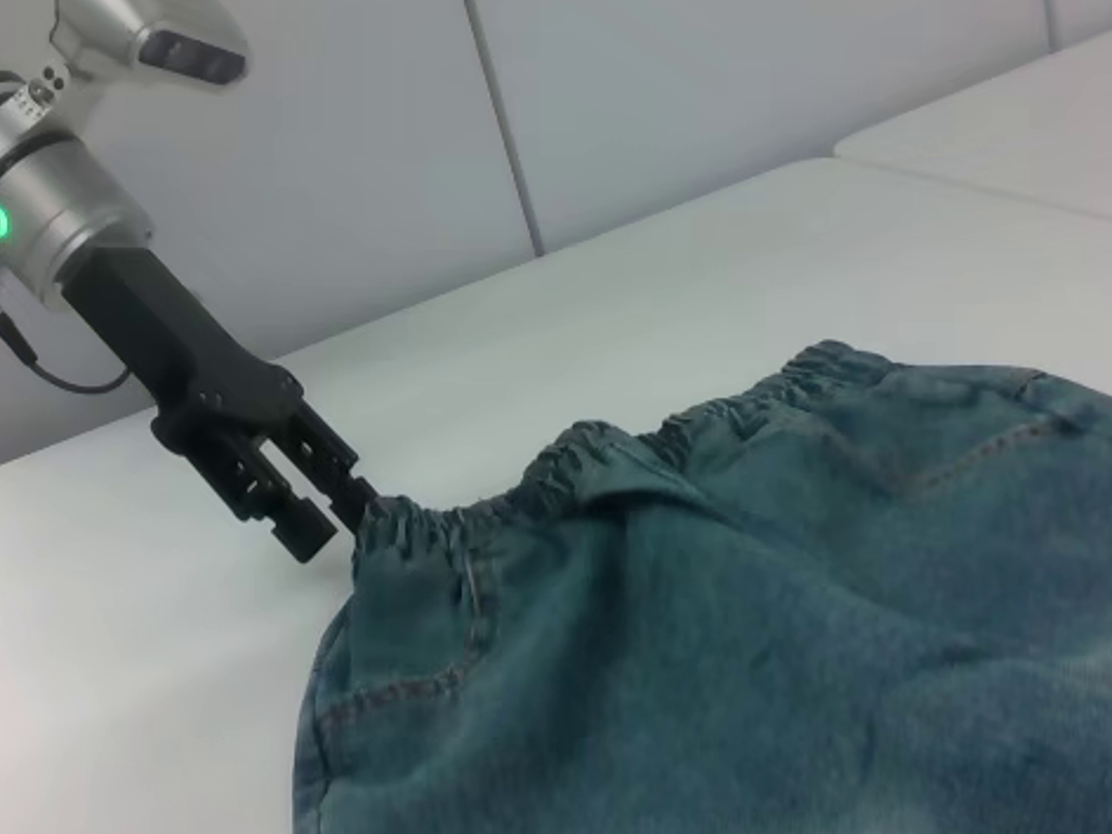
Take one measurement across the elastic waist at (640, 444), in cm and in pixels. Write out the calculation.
Real span ≈ 23.9 cm
Edges: (357, 547), (880, 357)
Span in the image = √((880 - 357)² + (547 - 357)²) = 556 px
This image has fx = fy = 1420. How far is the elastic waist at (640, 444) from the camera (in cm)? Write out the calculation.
Distance from the camera = focal length · real span / span in the image = 1420 · 23.9 / 556 = 61.0 cm
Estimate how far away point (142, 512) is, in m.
0.733
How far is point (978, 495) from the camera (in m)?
0.510
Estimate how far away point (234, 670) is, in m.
0.559
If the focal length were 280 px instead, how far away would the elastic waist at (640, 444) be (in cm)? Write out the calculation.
Distance from the camera = focal length · real span / span in the image = 280 · 23.9 / 556 = 12.0 cm
